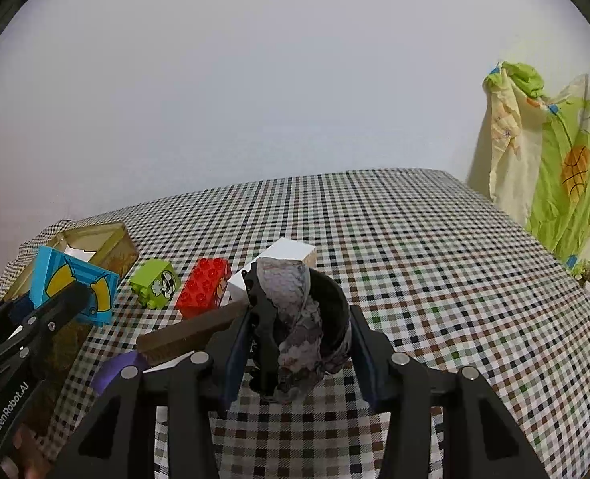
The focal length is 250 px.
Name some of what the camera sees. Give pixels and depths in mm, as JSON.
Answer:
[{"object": "long brown bar", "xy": [191, 332], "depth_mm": 168}]

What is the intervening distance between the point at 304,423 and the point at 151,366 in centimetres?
12.3

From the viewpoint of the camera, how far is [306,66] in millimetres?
333

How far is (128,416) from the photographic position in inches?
1.66

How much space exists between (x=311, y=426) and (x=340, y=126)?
1.431 ft

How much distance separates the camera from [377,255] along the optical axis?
259 millimetres

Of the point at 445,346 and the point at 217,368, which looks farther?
the point at 445,346

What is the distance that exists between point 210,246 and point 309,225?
0.133 m

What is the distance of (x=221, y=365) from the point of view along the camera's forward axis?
0.071 meters

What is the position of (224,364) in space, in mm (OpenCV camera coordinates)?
(-24, 41, 72)

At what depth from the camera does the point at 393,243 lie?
0.900 feet

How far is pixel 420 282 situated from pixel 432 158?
37.4 centimetres

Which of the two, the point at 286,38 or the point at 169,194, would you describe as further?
the point at 169,194

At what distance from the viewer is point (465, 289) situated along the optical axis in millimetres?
200

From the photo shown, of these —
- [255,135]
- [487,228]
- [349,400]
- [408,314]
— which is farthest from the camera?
[255,135]

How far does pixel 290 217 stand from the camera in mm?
344

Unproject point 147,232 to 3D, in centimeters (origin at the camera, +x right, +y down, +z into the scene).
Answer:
(-24.5, -1.3, 35.8)

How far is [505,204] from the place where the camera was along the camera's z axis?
0.381 m
